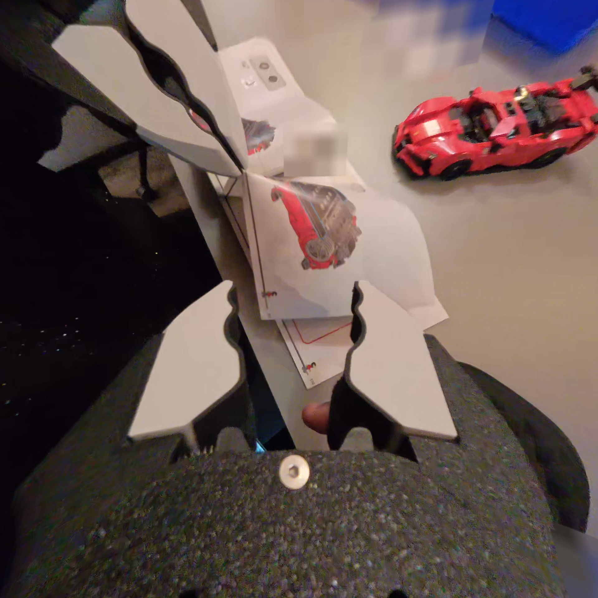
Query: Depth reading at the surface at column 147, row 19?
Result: about 12.2 cm
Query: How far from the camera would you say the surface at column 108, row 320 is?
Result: about 19.4 cm
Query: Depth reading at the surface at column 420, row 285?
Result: about 19.5 cm
